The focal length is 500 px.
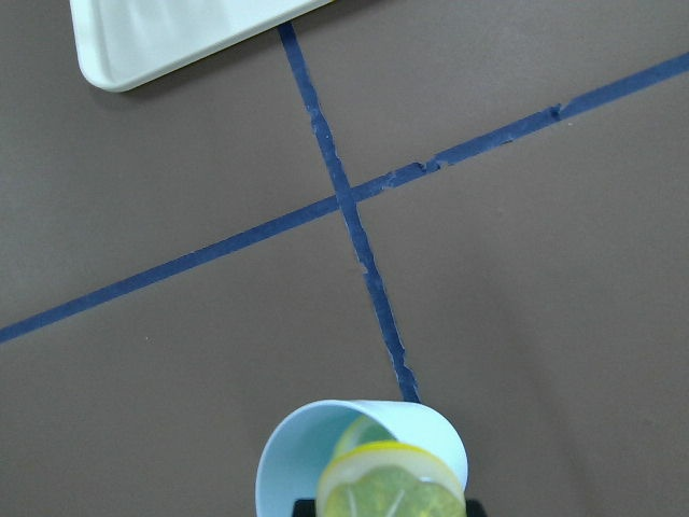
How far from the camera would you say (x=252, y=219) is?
1.035ft

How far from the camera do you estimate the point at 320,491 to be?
14.7 centimetres

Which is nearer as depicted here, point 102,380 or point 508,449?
point 508,449

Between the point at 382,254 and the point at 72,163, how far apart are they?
9.38 inches

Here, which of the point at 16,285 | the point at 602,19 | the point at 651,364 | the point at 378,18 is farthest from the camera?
the point at 16,285

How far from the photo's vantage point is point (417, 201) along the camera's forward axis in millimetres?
291

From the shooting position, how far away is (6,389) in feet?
1.119

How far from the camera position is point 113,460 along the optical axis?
0.313 m

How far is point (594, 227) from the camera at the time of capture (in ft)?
0.869

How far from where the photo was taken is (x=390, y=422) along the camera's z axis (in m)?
0.199

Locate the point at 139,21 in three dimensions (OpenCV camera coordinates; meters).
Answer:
(-0.151, -0.172, 0.362)

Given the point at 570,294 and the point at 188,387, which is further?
the point at 188,387

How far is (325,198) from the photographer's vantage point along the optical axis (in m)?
0.306

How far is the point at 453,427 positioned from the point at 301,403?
0.086m

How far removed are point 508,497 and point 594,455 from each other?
1.88 inches

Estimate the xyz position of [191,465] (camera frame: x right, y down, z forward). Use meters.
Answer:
(-0.093, 0.126, 0.299)

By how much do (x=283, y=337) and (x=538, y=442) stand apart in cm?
15.0

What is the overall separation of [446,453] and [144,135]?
0.924 feet

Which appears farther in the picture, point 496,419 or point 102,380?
point 102,380

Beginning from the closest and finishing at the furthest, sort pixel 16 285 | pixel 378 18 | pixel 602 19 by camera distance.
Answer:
pixel 602 19 → pixel 378 18 → pixel 16 285

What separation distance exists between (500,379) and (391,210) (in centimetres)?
11.2

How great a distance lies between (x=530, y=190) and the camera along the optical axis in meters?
0.276

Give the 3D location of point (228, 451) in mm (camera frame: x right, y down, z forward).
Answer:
(-69, 115, 295)
